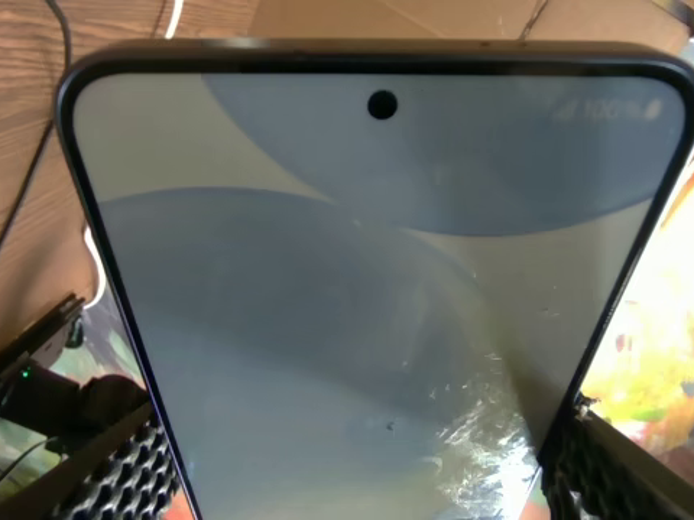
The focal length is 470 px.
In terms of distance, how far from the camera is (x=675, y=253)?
998mm

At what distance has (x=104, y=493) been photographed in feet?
0.221

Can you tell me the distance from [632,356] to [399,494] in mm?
1235

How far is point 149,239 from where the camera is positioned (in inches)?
2.53

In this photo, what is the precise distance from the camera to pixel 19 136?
0.368 metres

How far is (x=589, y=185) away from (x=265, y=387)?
0.193 ft

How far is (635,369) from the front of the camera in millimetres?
1133

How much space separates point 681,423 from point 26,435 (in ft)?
4.631

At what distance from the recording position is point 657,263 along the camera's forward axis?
1011 mm

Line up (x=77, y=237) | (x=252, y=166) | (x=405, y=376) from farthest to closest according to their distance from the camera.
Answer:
(x=77, y=237) > (x=405, y=376) > (x=252, y=166)

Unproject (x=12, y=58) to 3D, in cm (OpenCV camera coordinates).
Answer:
(-23.2, -14.0, 31.9)

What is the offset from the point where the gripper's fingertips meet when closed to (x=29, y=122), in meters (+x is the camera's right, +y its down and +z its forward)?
(-0.254, -0.145, 0.277)

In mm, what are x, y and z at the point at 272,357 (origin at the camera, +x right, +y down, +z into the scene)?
(-12, 16, 77)

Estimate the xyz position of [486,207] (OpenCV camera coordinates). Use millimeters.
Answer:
(18, -7, 62)

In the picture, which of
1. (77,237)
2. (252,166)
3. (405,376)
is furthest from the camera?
(77,237)

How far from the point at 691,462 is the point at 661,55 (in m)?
1.598

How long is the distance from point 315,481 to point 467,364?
1.65 inches

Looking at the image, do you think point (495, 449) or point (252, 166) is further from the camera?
point (495, 449)

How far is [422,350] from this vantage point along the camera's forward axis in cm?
7.7

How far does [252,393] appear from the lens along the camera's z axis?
0.268ft

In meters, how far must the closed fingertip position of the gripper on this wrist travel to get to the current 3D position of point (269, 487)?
0.019

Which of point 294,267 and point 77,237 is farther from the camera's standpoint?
point 77,237

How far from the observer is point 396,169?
5.9 cm

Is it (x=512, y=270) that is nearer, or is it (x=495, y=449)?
(x=512, y=270)

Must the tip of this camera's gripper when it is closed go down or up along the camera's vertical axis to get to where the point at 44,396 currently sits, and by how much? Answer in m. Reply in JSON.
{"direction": "down", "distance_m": 0.113}

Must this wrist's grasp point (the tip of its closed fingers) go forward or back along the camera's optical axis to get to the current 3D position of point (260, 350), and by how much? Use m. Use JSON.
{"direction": "back", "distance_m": 0.019}
